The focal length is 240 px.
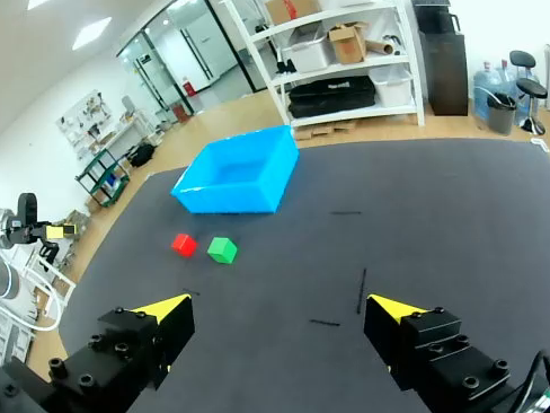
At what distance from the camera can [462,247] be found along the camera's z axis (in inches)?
8.78

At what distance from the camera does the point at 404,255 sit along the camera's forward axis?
0.845 ft

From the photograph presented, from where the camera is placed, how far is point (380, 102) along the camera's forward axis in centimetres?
161.1

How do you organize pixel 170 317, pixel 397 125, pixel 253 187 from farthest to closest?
pixel 397 125 > pixel 253 187 > pixel 170 317

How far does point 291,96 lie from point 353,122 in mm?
562

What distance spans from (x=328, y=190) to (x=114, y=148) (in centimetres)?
447.6

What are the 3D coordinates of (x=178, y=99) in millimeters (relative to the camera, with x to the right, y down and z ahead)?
(-1822, -2009, 3917)

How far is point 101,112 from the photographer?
3303 millimetres

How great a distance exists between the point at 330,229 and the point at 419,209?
0.133 meters

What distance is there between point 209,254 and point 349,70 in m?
1.954

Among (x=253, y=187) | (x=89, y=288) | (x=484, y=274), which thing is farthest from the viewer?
(x=89, y=288)

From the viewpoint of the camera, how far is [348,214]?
13.31 inches

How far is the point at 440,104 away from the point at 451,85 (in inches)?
7.87

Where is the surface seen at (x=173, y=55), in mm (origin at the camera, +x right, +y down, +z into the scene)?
(-1834, -2680, 3340)

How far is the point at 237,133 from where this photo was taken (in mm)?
2547

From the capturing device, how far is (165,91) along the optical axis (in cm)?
384.3

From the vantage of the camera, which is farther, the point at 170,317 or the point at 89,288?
the point at 89,288

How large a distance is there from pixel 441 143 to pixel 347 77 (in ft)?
5.634

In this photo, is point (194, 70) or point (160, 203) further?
point (194, 70)

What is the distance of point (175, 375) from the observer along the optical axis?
25.8 centimetres

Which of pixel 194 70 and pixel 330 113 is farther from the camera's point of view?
pixel 194 70

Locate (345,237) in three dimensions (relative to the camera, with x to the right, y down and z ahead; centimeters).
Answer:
(9.6, 4.2, 31.4)

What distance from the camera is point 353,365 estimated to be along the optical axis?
7.78 inches
